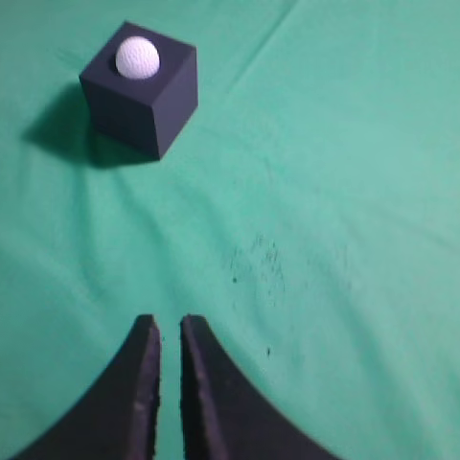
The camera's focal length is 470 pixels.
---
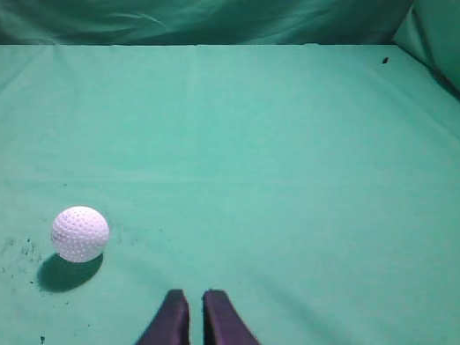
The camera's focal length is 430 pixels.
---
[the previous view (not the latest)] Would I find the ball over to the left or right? left
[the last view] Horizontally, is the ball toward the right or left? left
